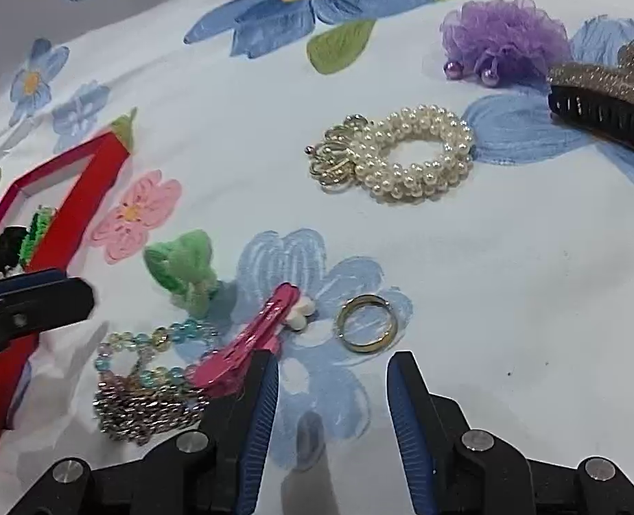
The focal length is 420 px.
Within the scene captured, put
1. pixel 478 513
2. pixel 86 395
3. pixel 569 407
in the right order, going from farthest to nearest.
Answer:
pixel 86 395 → pixel 569 407 → pixel 478 513

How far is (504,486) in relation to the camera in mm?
63

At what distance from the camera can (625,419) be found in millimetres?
101

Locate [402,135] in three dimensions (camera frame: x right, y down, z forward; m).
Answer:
(0.043, -0.062, 0.205)

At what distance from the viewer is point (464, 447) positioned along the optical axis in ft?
0.245

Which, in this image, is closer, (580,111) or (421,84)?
(580,111)

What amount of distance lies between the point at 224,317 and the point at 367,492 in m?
0.103

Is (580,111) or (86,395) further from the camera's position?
(86,395)

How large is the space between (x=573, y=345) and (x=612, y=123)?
0.359ft

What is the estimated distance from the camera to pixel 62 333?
0.235 metres

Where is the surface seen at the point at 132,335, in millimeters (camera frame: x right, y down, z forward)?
(-98, 42, 207)

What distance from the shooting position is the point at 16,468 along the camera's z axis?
0.573 feet

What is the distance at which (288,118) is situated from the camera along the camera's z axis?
10.15 inches

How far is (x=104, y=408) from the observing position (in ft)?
0.608

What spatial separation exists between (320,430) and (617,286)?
0.122 meters

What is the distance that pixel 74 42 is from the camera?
45.9cm

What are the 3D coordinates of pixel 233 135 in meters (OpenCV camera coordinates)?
(-0.056, -0.082, 0.273)

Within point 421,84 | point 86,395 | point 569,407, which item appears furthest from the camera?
point 421,84

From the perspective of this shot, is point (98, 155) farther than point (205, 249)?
Yes

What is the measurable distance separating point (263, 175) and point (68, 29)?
466 millimetres

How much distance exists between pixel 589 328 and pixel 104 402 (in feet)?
0.720

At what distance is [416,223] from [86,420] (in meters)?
0.193

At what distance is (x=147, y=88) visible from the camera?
378mm
